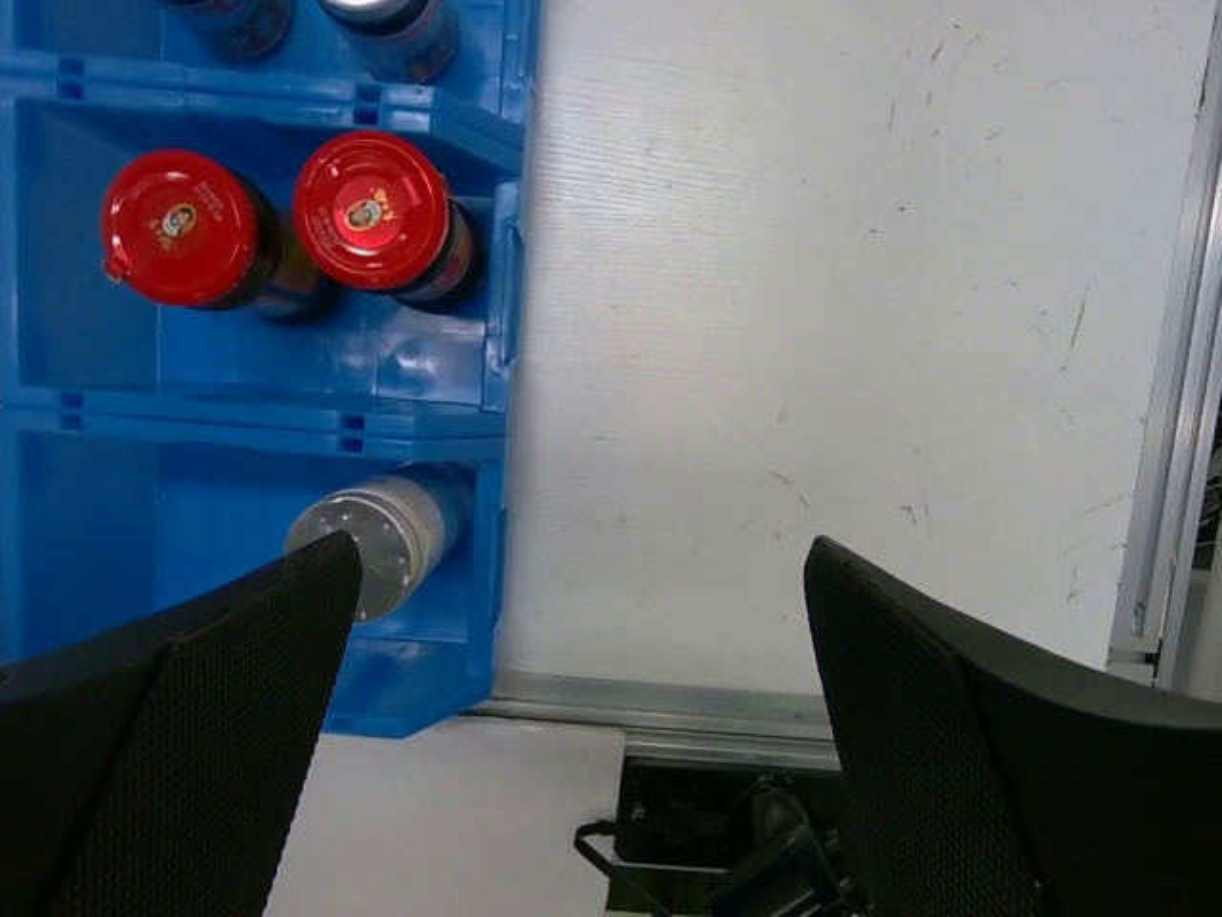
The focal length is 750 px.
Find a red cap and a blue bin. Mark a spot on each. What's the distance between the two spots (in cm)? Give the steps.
Red cap: at (371, 201), depth ≈ 31.9 cm
Blue bin: at (128, 514), depth ≈ 44.2 cm
Offset across the image ≈ 23.3 cm
Depth offset = 44.2 − 31.9 = 12.3 cm
Straight-line distance = √(offset across the image² + depth offset²) = √(23.3² + 12.3²) = 26.3 cm
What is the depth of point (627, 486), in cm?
47.3
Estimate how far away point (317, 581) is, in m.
0.130
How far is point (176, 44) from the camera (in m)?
0.436
